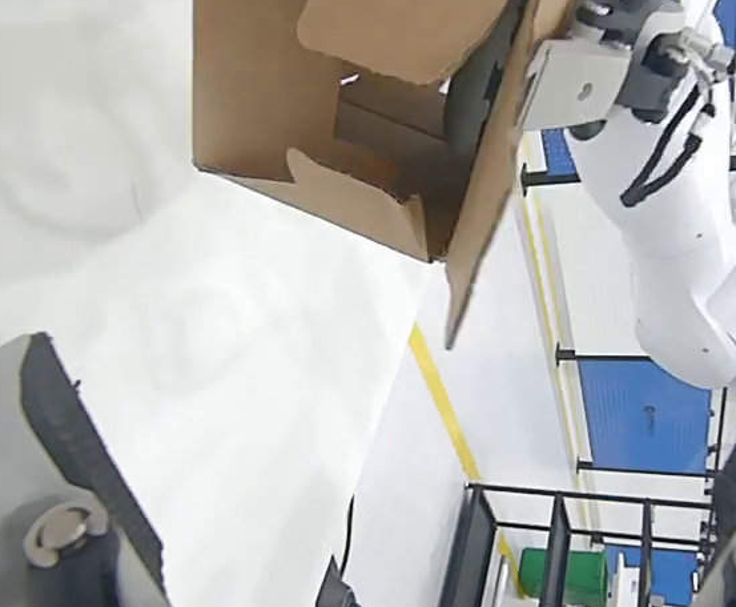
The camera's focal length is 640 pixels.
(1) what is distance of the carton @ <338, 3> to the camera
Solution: Looks like 14.5cm.
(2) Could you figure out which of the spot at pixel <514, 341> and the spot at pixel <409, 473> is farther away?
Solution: the spot at pixel <514, 341>
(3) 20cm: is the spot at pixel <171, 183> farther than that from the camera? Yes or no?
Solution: yes
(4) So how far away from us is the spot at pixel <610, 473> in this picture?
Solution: About 404.5cm.
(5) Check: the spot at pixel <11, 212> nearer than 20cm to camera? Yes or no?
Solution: no
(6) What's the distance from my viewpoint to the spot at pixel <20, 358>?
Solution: Roughly 10.1cm.
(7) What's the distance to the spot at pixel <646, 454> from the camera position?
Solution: Roughly 385.6cm.
